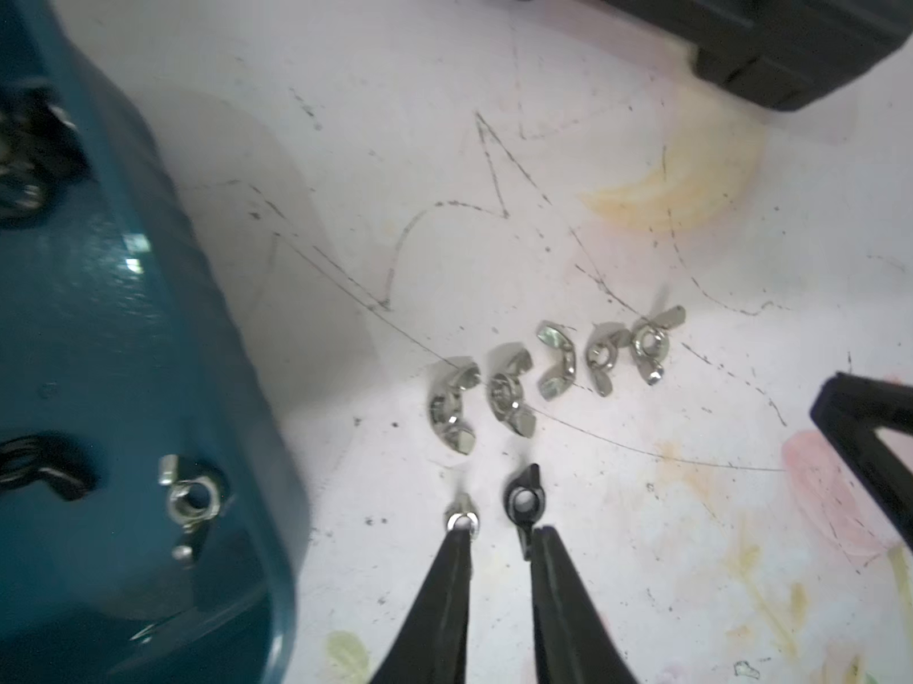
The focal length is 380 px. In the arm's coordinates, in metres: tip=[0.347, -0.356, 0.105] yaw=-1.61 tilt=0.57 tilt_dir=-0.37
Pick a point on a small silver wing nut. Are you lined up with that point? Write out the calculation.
Small silver wing nut: pixel (462, 515)
Spot straight below the gripper: (463, 461)
Error right in the picture: about 0.000 m
Error up in the picture: about -0.025 m
Picture right, in the arm's axes = (cos(yaw), sin(yaw)) = (cos(-1.61), sin(-1.61)) = (-0.039, -0.999)
Picture up, in the arm's axes = (-sin(yaw), cos(yaw)) = (0.999, -0.039)
Move = error right * picture right + error up * picture up = 0.000 * (-0.039, -0.999) + (-0.025) * (0.999, -0.039) = (-0.025, 0.001) m
Target = tip + move = (0.347, -0.356) + (-0.025, 0.001) = (0.322, -0.355) m
Length of the move = sqrt((-0.025)^2 + 0.001^2) = 0.025 m
Lined up (within 0.02 m)? 0.025 >= 0.02, so no
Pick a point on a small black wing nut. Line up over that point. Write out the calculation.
Small black wing nut: pixel (526, 503)
Spot straight below the gripper: (463, 461)
Error right in the picture: about 0.031 m
Error up in the picture: about -0.021 m
Picture right, in the arm's axes = (cos(yaw), sin(yaw)) = (cos(-1.61), sin(-1.61)) = (-0.039, -0.999)
Picture up, in the arm's axes = (-sin(yaw), cos(yaw)) = (0.999, -0.039)
Move = error right * picture right + error up * picture up = 0.031 * (-0.039, -0.999) + (-0.021) * (0.999, -0.039) = (-0.022, -0.030) m
Target = tip + move = (0.347, -0.356) + (-0.022, -0.030) = (0.325, -0.386) m
Length of the move = sqrt((-0.022)^2 + (-0.030)^2) = 0.037 m
Lined up already (within 0.02 m)? 0.037 >= 0.02, so no
